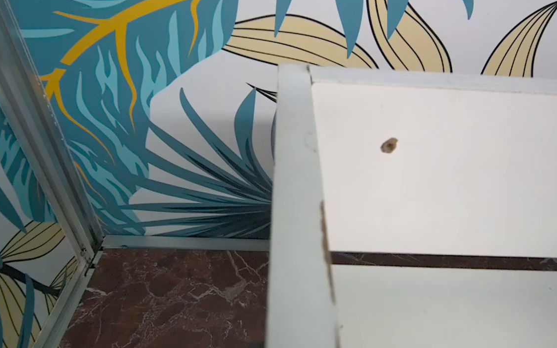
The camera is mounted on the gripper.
Need to know the nearer one: the surface at column 523, row 145 or the surface at column 107, row 220.
The surface at column 523, row 145, by the look of it.
Who's closer to the camera, the surface at column 34, row 294 or the surface at column 385, row 277?
Pretty sure it's the surface at column 385, row 277.
Compared with the surface at column 217, row 165, is the surface at column 357, row 202 farther from the camera?
no
I want to know how far the surface at column 135, row 160 is from the camera.
Around 45.6 centimetres.
